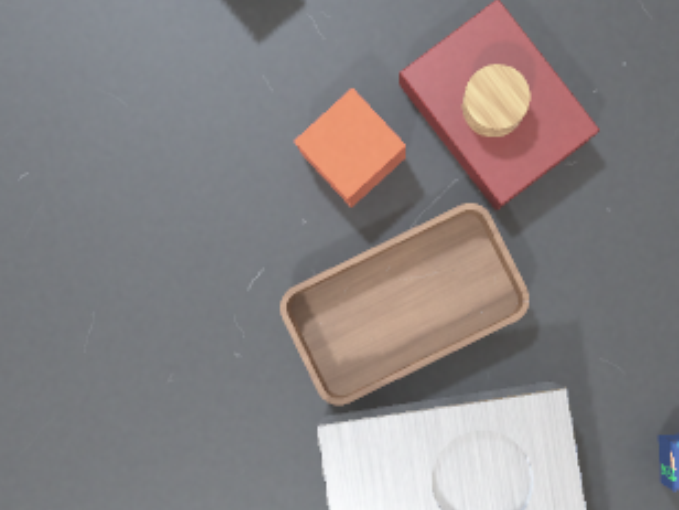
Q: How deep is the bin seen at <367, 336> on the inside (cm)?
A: 1.8
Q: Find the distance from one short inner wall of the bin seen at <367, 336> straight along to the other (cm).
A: 8.2
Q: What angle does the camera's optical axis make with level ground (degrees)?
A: 85
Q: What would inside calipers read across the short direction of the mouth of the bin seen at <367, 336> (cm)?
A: 4.3
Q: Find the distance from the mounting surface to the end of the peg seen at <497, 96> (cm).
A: 1.7
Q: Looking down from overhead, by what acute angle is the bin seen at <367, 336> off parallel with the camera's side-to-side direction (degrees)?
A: 26
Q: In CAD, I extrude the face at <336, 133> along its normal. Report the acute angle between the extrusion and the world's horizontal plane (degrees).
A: 90
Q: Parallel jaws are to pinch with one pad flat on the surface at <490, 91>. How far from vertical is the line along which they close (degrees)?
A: 0
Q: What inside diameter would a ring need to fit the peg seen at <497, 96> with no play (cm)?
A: 2.3
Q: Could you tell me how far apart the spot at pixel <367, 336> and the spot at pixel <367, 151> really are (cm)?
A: 7.4
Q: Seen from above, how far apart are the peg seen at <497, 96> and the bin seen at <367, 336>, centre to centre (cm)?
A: 8.1
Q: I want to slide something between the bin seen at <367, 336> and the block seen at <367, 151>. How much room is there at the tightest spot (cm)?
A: 2.0
